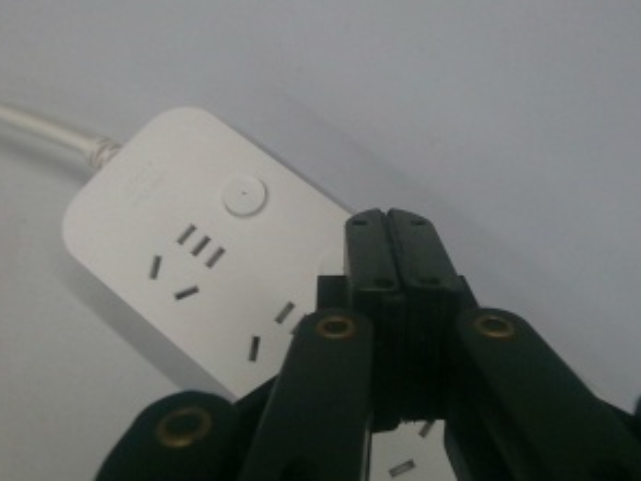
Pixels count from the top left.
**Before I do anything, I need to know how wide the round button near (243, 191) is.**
The span of the round button near (243, 191) from edge to edge is 0.5 in.

